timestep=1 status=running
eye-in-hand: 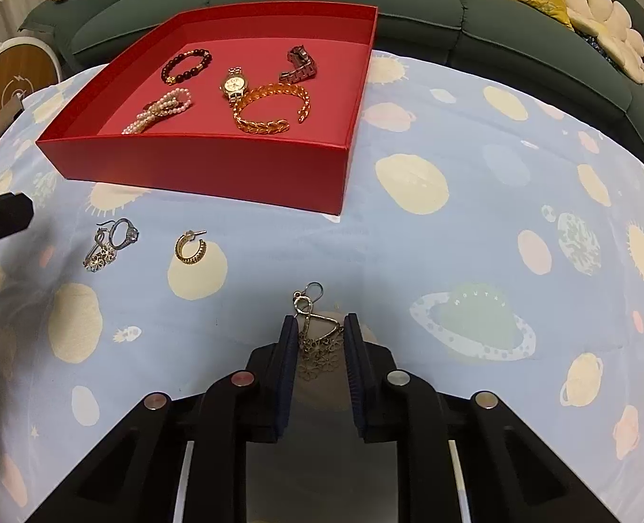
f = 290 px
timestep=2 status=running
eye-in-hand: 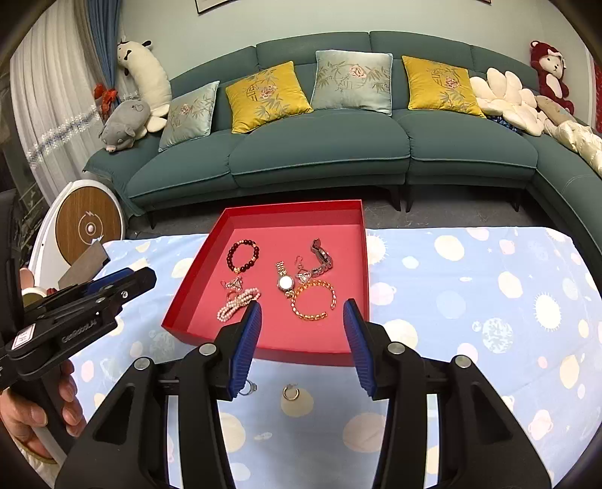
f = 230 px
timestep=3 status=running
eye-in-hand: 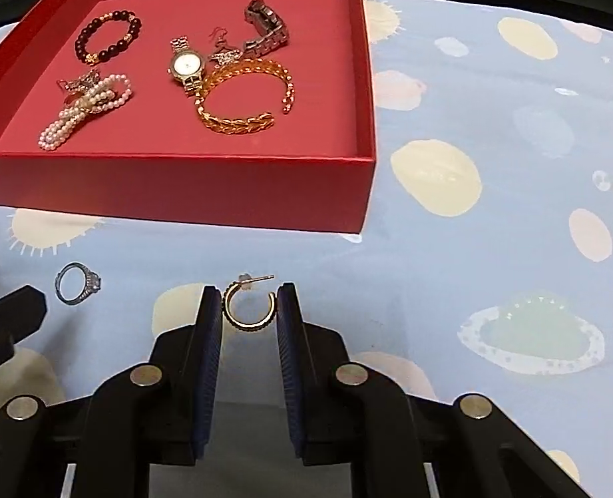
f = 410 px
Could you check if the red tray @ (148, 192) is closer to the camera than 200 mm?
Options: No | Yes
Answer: Yes
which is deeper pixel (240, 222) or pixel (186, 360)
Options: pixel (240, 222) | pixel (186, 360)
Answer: pixel (240, 222)
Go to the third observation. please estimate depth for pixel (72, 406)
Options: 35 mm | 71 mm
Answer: 71 mm
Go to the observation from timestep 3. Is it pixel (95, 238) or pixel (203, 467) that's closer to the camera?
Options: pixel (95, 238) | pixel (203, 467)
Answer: pixel (203, 467)
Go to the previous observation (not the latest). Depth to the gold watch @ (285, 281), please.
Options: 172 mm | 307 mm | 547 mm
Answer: 307 mm
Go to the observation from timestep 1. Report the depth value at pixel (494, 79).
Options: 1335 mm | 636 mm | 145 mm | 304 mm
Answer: 636 mm
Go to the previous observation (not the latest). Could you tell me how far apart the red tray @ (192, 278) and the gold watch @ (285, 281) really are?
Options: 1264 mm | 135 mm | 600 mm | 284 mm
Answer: 135 mm
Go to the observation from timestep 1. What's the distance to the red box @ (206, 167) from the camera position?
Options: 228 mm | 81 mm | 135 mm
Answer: 135 mm
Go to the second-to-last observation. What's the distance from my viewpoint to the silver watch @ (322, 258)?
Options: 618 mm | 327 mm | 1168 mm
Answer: 327 mm
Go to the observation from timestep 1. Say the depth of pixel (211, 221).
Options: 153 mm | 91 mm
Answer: 153 mm
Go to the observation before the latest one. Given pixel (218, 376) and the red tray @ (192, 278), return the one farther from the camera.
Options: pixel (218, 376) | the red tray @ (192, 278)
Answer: the red tray @ (192, 278)
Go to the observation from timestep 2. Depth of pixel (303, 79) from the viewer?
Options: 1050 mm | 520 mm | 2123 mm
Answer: 1050 mm
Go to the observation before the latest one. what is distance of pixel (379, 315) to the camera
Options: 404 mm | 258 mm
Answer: 258 mm
